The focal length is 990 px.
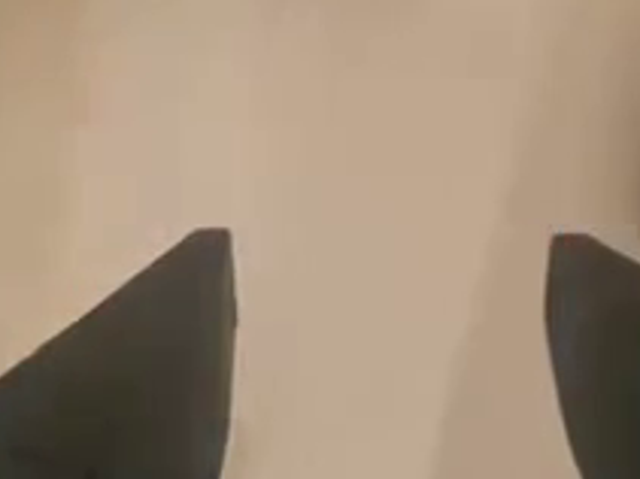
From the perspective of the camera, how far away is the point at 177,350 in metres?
0.084

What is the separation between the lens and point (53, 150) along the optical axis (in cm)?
19.6

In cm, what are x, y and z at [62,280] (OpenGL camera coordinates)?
(-5.5, -0.8, -20.9)

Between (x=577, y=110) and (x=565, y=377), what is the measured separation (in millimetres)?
124

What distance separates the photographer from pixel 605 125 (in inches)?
8.60

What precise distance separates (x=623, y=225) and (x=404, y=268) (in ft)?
0.172

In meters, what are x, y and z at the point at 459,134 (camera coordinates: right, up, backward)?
(0.030, 0.023, -0.212)

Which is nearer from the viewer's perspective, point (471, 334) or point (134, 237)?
point (134, 237)

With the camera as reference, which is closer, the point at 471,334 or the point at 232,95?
the point at 232,95

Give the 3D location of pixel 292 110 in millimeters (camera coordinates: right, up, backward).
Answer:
(-6, 27, -203)

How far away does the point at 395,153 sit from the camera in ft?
0.693

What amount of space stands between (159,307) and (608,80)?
0.505 feet

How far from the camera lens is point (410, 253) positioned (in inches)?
8.76

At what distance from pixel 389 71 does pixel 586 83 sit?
0.044 meters

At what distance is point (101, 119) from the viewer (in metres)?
0.196

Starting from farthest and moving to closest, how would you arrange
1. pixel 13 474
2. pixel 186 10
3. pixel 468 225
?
pixel 468 225 > pixel 186 10 > pixel 13 474

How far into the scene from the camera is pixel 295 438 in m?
0.238

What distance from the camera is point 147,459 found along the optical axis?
0.077m

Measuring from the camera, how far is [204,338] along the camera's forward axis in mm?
93

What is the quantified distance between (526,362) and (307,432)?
0.055 m

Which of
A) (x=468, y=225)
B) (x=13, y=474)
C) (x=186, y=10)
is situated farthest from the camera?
(x=468, y=225)

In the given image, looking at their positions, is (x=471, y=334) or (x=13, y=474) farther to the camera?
(x=471, y=334)
